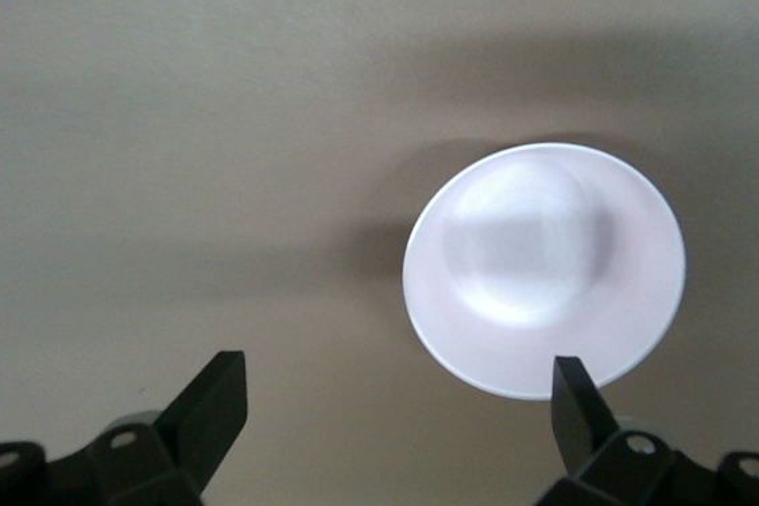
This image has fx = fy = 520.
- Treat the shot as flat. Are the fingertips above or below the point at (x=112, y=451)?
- above
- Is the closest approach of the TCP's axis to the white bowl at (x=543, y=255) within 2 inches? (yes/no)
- no
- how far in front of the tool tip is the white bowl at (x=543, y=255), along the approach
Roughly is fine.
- 10 centimeters
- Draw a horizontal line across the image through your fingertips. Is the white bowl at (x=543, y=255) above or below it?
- above
